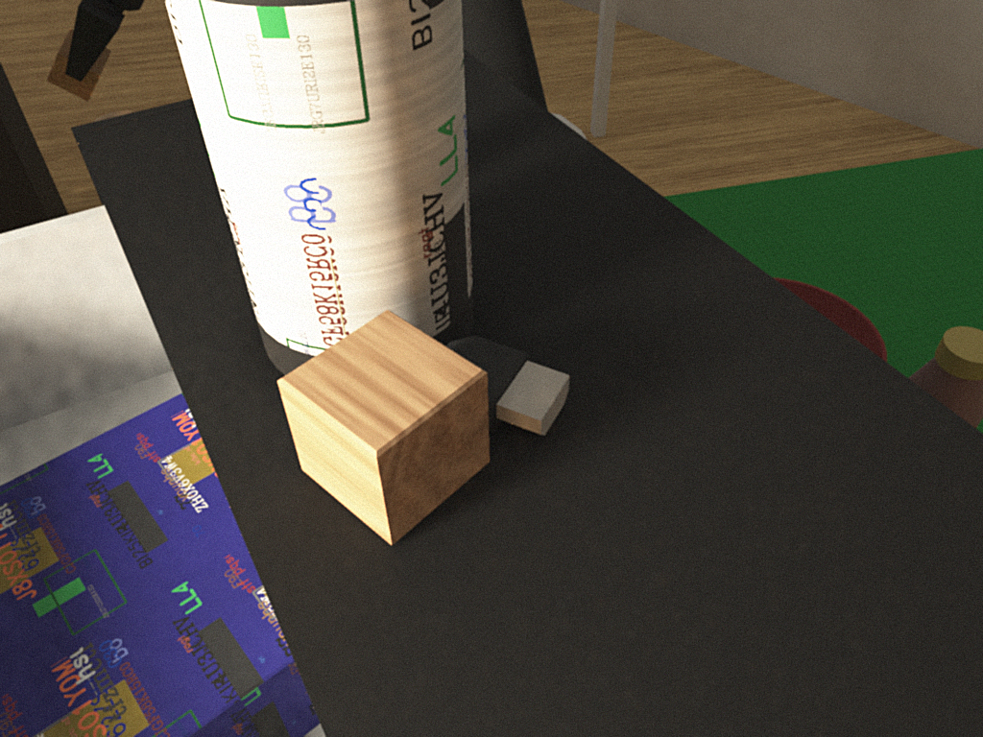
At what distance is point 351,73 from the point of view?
0.172 metres

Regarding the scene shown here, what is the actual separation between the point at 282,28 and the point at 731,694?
0.167 m

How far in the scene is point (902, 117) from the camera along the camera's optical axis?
108.89 inches

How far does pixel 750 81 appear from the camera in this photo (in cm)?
300.8

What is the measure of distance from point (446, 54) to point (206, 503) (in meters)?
0.201

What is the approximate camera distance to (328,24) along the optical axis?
0.163m

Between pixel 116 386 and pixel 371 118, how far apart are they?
30.7cm

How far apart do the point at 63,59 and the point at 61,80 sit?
2.7 cm

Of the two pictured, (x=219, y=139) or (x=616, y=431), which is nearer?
(x=219, y=139)

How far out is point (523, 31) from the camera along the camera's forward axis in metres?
0.568

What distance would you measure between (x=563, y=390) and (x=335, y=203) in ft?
0.265

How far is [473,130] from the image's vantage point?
1.153 feet

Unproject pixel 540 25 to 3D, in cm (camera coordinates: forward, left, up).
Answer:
(341.0, -20.9, 144.8)

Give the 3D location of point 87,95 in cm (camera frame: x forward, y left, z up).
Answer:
(81.2, 40.6, 27.4)

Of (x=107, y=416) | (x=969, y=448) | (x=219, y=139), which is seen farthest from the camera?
(x=107, y=416)

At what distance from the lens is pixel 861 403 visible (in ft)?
0.764

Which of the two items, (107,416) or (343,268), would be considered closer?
(343,268)

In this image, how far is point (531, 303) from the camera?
0.876 ft

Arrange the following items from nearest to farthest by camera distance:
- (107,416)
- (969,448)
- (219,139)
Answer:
(219,139)
(969,448)
(107,416)

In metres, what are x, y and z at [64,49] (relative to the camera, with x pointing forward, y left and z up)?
(0.779, 0.411, 0.308)

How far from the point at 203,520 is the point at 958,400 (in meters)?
0.402

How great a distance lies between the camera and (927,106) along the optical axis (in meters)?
2.689
